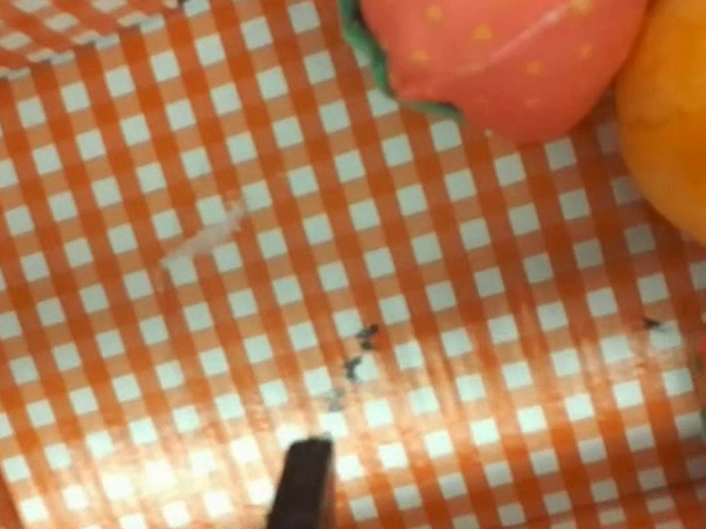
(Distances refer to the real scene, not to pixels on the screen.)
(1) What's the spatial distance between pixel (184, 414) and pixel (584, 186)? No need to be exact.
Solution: 4 in
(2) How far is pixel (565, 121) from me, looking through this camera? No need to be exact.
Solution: 7 in
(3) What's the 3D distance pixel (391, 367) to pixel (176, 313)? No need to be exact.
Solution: 2 in
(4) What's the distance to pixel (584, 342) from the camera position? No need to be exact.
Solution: 8 in
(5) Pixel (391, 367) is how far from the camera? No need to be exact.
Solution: 9 in
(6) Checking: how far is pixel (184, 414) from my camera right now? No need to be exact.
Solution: 9 in
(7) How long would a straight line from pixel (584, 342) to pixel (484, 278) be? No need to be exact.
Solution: 1 in
